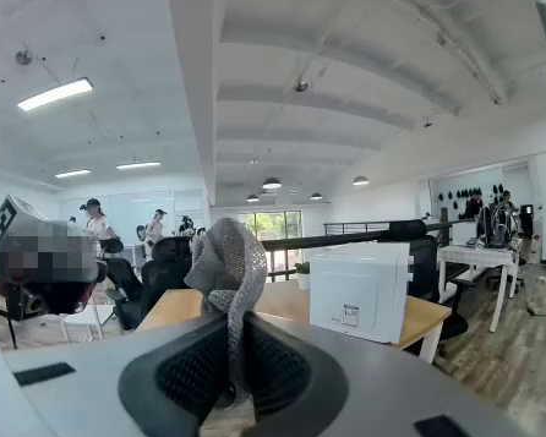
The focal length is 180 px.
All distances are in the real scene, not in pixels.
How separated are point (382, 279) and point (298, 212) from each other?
6661mm

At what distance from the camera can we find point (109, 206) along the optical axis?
4.549m

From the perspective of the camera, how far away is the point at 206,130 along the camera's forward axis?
5.779ft

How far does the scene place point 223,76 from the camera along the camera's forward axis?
2.762 m

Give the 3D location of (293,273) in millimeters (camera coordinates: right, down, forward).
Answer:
(160, 419, 1390)

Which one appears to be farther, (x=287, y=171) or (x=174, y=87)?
(x=287, y=171)

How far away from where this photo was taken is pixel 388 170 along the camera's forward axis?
18.880 ft

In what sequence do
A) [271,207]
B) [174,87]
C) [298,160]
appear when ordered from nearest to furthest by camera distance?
[174,87] → [298,160] → [271,207]

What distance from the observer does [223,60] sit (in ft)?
7.891

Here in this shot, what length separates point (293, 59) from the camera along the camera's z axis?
2559 mm

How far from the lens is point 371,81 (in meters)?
3.054

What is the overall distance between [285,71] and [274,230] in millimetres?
5046

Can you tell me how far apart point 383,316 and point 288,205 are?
6648 mm

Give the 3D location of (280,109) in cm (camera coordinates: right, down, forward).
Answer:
(23.2, -242.9, 382.6)

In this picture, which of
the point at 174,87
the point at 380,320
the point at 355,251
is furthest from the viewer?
the point at 174,87

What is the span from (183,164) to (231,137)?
6.571 feet

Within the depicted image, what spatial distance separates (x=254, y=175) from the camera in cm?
668.6

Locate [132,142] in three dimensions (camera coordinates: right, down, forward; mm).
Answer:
(-3850, -2185, 4067)

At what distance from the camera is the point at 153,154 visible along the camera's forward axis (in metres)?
4.822

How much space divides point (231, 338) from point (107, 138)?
5.952 m

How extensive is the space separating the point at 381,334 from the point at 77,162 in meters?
7.717

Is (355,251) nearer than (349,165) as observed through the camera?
Yes
